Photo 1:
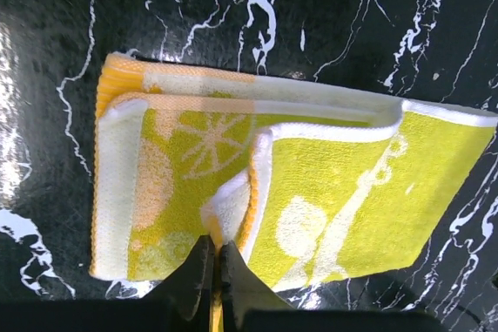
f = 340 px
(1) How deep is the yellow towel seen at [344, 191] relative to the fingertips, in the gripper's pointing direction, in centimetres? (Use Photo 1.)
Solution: Estimated 5.5 cm.
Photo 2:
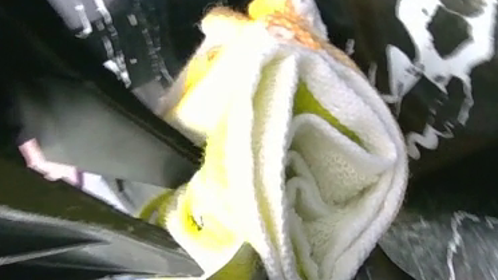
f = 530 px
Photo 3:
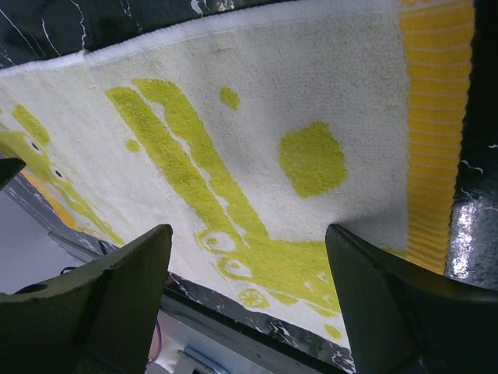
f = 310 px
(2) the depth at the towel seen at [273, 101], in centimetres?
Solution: 11.1 cm.
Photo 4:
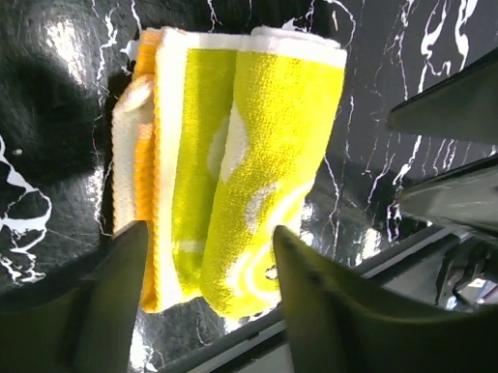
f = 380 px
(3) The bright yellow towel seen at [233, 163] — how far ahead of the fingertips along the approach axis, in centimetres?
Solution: About 3.2 cm along the axis.
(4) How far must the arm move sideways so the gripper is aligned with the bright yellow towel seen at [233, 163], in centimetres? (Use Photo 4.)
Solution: Roughly 1.0 cm right for the bright yellow towel seen at [233, 163].
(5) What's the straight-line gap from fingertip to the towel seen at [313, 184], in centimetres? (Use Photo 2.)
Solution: About 3.5 cm from the towel seen at [313, 184].
